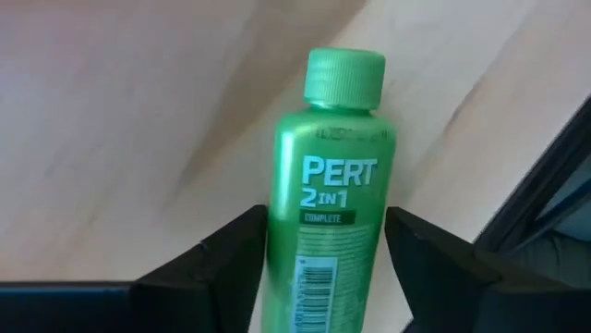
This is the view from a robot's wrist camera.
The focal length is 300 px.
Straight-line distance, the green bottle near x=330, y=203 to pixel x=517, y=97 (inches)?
~4.2 inches

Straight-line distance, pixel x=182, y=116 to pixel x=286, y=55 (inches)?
~1.6 inches

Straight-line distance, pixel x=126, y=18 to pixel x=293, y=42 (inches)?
~2.0 inches

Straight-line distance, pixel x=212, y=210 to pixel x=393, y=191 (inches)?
~3.0 inches

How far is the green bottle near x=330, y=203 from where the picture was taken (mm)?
~84 millimetres

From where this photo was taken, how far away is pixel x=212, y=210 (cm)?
~11.1 centimetres

